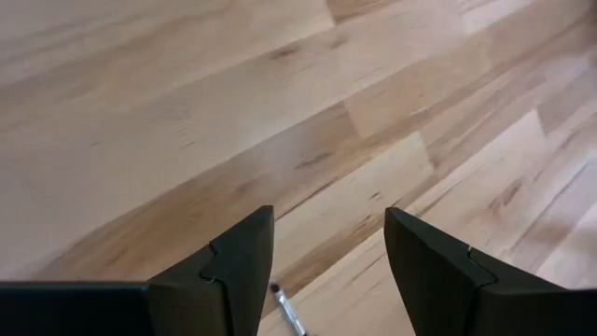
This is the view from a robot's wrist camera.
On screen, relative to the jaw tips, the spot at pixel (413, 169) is higher.
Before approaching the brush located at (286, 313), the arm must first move 0.018 m to the left and 0.084 m down.
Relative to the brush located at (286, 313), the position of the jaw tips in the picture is higher.
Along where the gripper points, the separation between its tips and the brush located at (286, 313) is 0.042 m.
